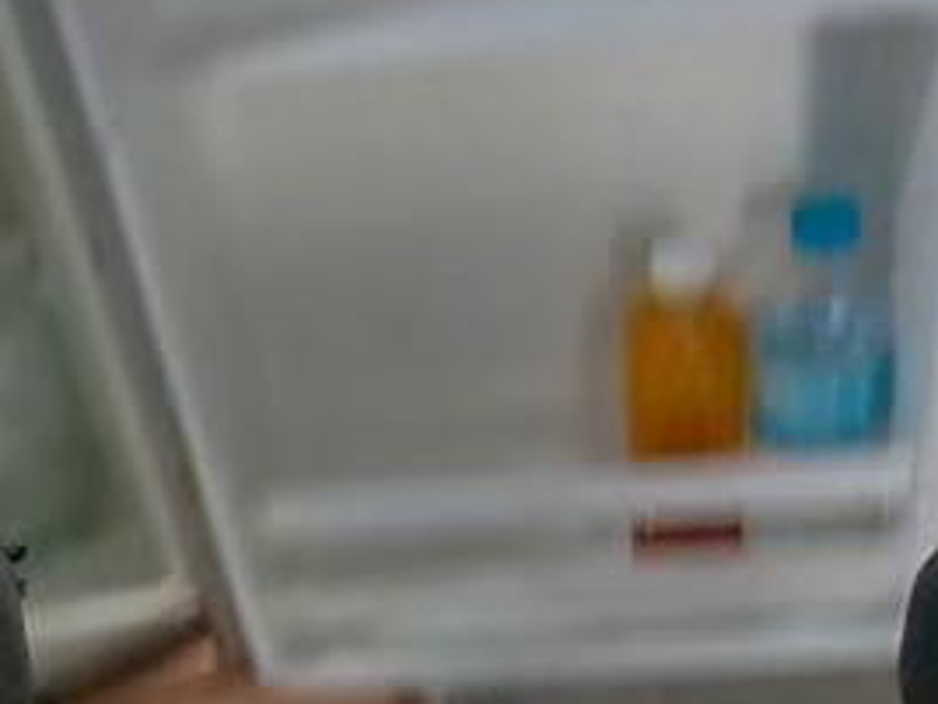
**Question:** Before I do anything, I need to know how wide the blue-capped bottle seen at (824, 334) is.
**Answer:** I'd put it at 56 mm.

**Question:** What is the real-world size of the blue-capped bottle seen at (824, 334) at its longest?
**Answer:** Around 119 mm, longest side.

